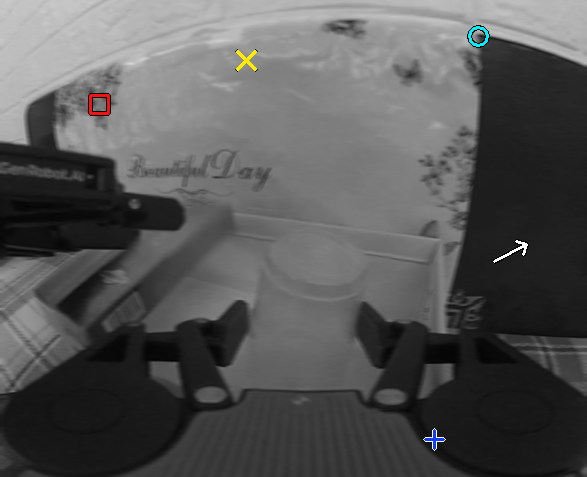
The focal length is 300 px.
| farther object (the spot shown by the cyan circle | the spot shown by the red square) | The spot shown by the red square. |
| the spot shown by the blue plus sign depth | 41 mm. |
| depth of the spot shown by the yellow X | 204 mm. |
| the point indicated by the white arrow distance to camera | 193 mm. |
